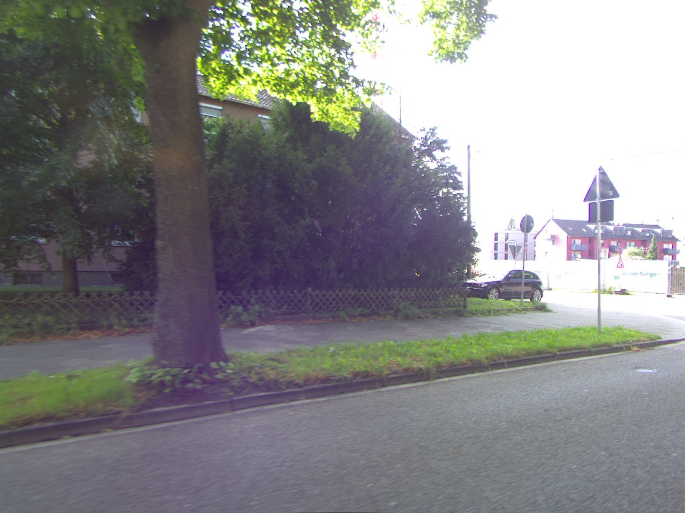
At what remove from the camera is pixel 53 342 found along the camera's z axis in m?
6.90

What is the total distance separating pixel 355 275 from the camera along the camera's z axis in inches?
462

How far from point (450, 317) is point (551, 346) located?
375 cm

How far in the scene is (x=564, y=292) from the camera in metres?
23.9

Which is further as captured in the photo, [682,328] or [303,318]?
[682,328]

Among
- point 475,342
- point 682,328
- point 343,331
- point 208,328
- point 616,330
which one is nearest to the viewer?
point 208,328

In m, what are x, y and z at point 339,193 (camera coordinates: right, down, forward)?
(-0.10, -1.80, 12.59)

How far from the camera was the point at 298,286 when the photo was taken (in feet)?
37.5

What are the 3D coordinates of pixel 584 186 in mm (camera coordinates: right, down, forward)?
(5412, -1508, 9431)

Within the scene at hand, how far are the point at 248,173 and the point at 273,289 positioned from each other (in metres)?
3.08

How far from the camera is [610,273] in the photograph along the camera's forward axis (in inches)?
1038

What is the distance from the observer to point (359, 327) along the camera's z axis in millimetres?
8956

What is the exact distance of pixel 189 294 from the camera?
15.4 feet

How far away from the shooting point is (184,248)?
4695 mm

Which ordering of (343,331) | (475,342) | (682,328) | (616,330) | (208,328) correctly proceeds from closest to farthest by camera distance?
(208,328), (475,342), (343,331), (616,330), (682,328)

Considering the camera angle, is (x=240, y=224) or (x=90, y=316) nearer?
(x=90, y=316)

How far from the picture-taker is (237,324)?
28.5ft

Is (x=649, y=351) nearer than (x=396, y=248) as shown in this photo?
Yes

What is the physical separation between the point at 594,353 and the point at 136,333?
8.17 meters

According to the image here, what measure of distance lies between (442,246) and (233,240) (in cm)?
653

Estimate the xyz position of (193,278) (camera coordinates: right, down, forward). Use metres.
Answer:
(-1.67, 0.24, 4.74)

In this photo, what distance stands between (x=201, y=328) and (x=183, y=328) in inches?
7.8

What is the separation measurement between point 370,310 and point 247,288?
3.17 m
